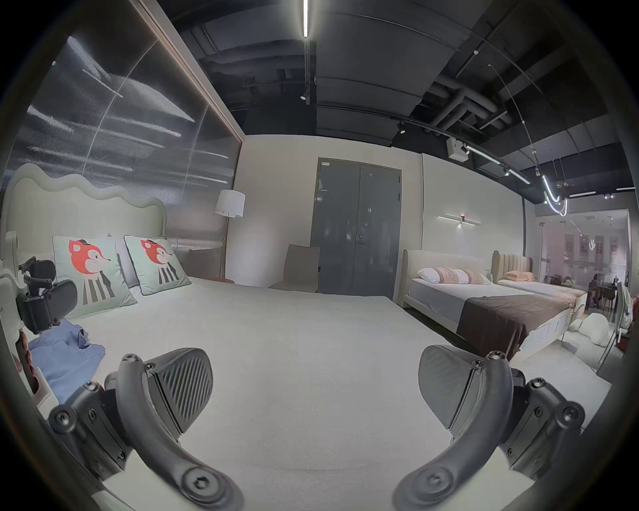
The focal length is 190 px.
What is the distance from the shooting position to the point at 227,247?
2799mm

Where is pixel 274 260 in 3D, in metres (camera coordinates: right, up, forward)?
(-0.692, -0.068, 2.867)

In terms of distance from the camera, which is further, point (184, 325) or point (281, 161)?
point (281, 161)

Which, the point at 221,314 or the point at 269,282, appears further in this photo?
the point at 269,282

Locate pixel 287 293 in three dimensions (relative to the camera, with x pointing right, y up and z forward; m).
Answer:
(-0.216, -0.251, 1.253)

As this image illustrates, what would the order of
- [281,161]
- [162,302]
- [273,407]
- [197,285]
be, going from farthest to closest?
[281,161], [197,285], [162,302], [273,407]

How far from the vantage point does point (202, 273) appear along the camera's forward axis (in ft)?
7.234

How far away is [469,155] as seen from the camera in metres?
2.921

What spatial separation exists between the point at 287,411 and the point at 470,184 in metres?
4.517

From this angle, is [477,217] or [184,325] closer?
[184,325]

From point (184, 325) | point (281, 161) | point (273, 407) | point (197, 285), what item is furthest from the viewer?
point (281, 161)

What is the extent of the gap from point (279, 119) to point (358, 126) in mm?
1450

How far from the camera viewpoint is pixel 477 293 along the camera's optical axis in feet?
5.244

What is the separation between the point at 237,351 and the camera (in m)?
0.491

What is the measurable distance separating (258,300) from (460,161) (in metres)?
4.384

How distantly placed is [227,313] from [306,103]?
248.2 centimetres

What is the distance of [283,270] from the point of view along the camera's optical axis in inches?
113.50

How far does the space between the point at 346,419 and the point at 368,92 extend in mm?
2778

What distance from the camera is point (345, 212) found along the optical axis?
291.6 centimetres

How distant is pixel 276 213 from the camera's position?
2855 millimetres

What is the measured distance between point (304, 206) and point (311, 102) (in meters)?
1.579

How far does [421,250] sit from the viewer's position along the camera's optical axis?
111.98 inches

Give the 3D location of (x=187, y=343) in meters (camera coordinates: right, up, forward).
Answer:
(-0.415, -0.273, 0.458)
